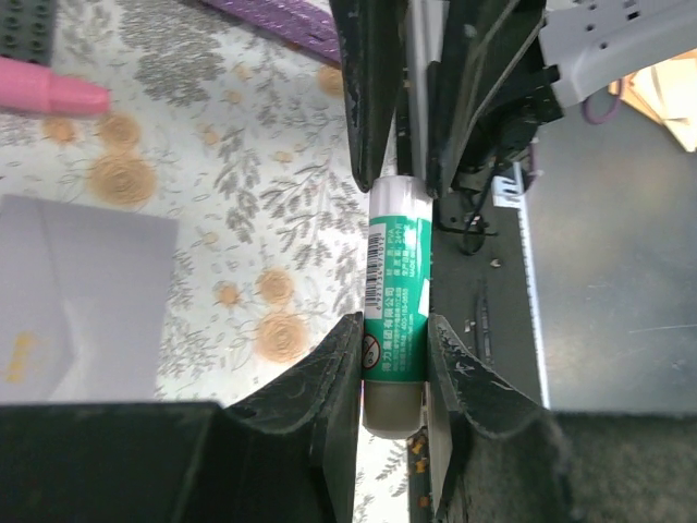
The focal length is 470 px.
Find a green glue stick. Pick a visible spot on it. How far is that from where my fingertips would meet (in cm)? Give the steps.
Where the fingertips would meet: pixel (393, 325), depth ≈ 14.9 cm
Green glue stick: pixel (396, 299), depth ≈ 13.3 cm
Ahead = object depth − fingertip depth = 13.3 − 14.9 = -1.6 cm
Right of the fingertips ≈ 0.1 cm
Down from the fingertips ≈ -1.0 cm
Distance = √(ahead² + right² + down²) = √((-1.6)² + 0.1² + (-1.0)²) = 1.9 cm
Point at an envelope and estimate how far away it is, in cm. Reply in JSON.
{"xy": [63, 338], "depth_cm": 31.4}
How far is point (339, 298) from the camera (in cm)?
40.8
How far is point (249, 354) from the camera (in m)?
0.364
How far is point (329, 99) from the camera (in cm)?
45.9
